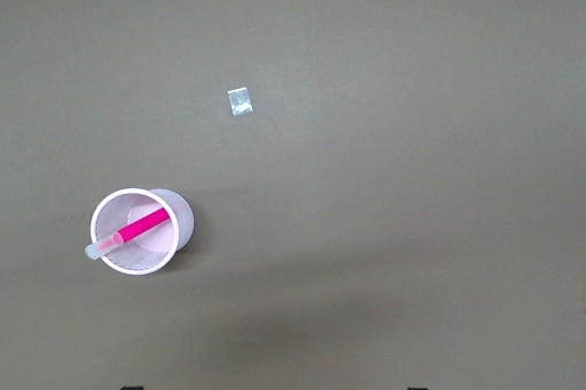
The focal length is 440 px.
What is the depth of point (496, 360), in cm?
60.5
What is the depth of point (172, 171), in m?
0.541
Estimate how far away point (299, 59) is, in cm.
52.8
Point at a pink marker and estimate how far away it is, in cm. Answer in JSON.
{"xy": [125, 234], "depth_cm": 46.3}
